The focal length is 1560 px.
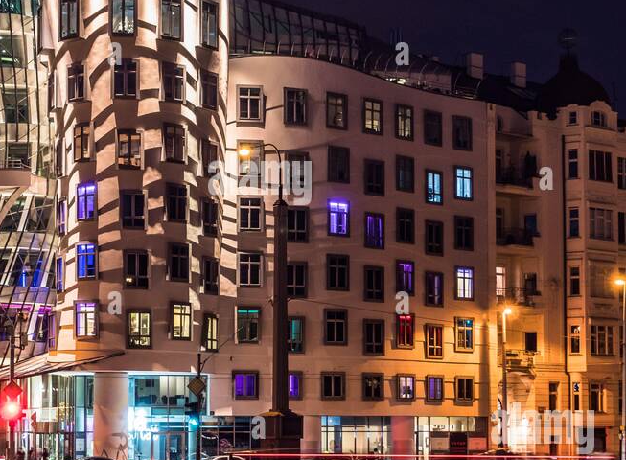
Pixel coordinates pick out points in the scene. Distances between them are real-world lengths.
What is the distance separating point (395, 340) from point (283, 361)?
3261 centimetres

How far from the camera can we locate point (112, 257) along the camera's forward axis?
228 ft

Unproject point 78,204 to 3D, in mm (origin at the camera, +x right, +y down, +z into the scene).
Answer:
(-10659, -1154, 70423)

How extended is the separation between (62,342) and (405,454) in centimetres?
1906

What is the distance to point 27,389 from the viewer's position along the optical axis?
7156 centimetres

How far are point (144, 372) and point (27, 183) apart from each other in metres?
15.0

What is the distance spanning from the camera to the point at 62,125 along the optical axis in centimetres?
7269

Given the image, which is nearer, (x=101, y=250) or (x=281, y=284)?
(x=281, y=284)

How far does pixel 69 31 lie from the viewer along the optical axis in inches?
2825

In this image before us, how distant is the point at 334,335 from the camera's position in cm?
7704

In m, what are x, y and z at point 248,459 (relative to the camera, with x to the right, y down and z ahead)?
(-2.31, 8.24, 55.95)

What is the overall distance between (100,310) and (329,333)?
1304cm

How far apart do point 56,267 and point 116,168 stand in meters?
6.37

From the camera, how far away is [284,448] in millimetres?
48304

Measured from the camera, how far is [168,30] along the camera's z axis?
2821 inches

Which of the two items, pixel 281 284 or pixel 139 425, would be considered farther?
pixel 139 425

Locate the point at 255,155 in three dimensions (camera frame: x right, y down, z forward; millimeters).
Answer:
(-2800, -3615, 75748)

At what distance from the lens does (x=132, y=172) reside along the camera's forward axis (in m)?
70.2

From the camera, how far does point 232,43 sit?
78997 mm

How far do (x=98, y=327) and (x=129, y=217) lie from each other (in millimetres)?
5208

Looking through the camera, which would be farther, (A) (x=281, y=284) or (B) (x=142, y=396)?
(B) (x=142, y=396)
